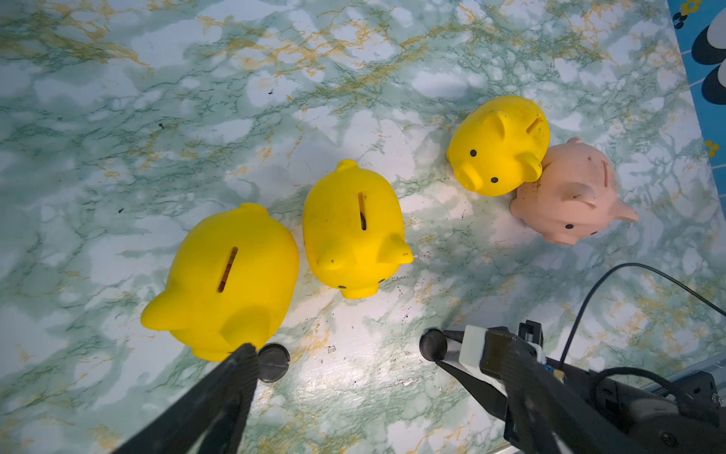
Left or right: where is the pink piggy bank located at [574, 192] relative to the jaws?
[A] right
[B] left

[A] right

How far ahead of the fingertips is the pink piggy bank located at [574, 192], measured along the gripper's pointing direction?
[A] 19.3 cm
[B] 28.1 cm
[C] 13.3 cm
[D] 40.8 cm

[A] 19.3 cm

